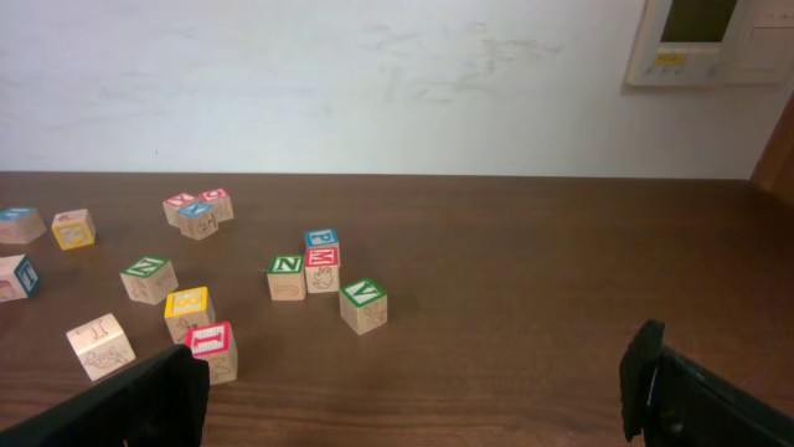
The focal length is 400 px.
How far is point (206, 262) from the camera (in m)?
0.422
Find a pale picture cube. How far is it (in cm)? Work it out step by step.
Pixel: (147, 277)
Opposite edges: (142, 257), (157, 303)
Span in the image = √((157 - 142)² + (303 - 257)²) = 48 px
True span ≈ 4.5 cm
Distance from the camera = focal length · true span / span in the image = 400 · 4.5 / 48 = 37.5 cm
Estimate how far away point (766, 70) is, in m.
0.546
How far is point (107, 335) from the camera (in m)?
0.291
